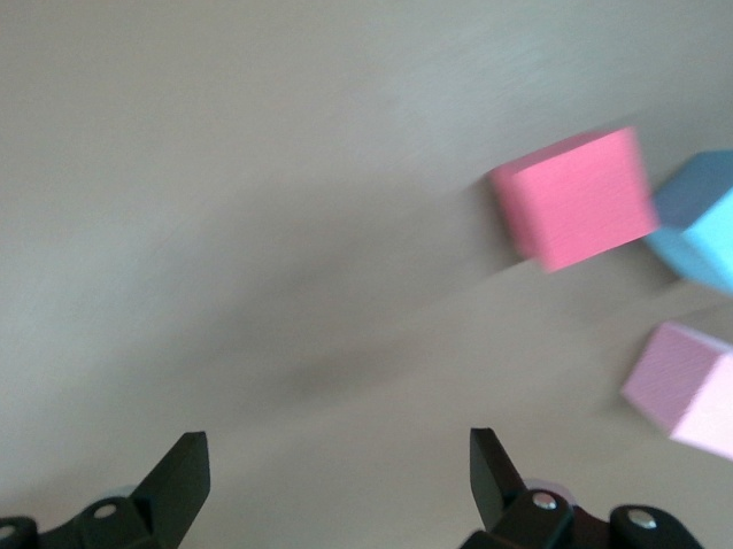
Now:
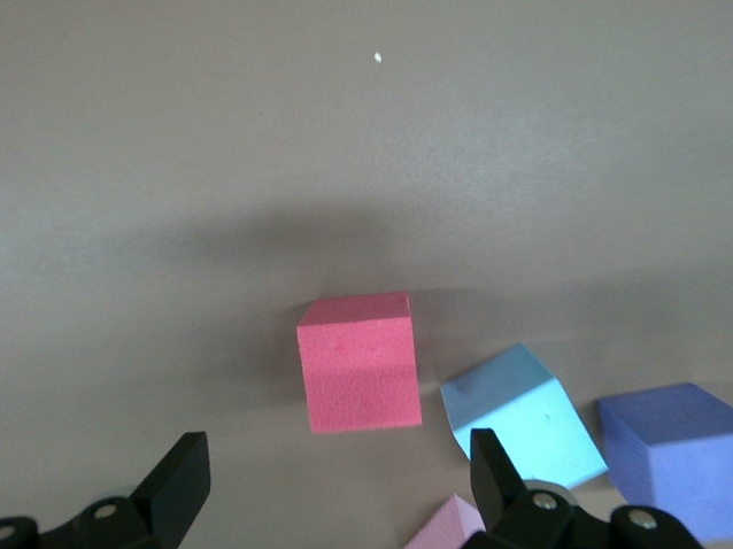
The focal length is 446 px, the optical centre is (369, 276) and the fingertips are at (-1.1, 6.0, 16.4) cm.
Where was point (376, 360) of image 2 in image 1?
[601, 179]
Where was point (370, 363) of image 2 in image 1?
[597, 184]
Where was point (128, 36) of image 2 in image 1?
out of view
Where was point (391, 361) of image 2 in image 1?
[615, 176]
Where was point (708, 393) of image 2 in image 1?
out of view
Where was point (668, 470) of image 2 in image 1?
out of view
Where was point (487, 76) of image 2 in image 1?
out of view
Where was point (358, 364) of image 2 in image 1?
[585, 188]
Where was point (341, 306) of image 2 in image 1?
[537, 153]
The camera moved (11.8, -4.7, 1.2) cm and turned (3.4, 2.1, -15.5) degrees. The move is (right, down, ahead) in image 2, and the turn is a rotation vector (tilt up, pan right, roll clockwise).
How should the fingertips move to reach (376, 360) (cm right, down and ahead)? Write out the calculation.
In image 1: (601, 179)
Lens distortion: small
Corrected for the turn = (601, 179) rotated by (-3.4, -2.1, 15.5) degrees = (593, 269)
Shift in x = 593 - 376 = 217 px
Pixels from centre = 593 - 369 = 224 px
Depth = (focal length * move right - pixels from centre * move ahead) / shift = (446 * 11.8 - 224 * 1.2) / 217 = (5262.8 - 268.8) / 217 = 4994 / 217 = 23.0 cm
Right of the camera = (x - centre x) * depth / focal length = (376 - 369) * 23.0 / 446 = 0.4 cm
Down from the camera = (y - centre y) * depth / focal length = (360 - 276) * 23.0 / 446 = 4.3 cm
From the fingertips = (right, down, depth) - fingertips = (0.4, 4.3, 23.0) - (-1.1, 6.0, 16.4) = (1.5, -1.7, 6.6) cm
Would the fingertips close on that exact spot? no
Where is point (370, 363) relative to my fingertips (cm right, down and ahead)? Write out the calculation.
In image 1: (597, 184)
Lens distortion: small
Corrected for the turn = (597, 184) rotated by (-3.4, -2.1, 15.5) degrees = (588, 273)
Shift in x = 588 - 370 = 218 px
Pixels from centre = 588 - 369 = 219 px
Depth = (focal length * move right - pixels from centre * move ahead) / shift = (446 * 11.8 - 219 * 1.2) / 218 = (5262.8 - 262.8) / 218 = 5000 / 218 = 22.9 cm
Right of the camera = (x - centre x) * depth / focal length = (370 - 369) * 22.9 / 446 = 0.1 cm
Down from the camera = (y - centre y) * depth / focal length = (363 - 276) * 22.9 / 446 = 4.5 cm
From the fingertips = (right, down, depth) - fingertips = (0.1, 4.5, 22.9) - (-1.1, 6.0, 16.4) = (1.2, -1.5, 6.5) cm
Would the fingertips close on that exact spot? no
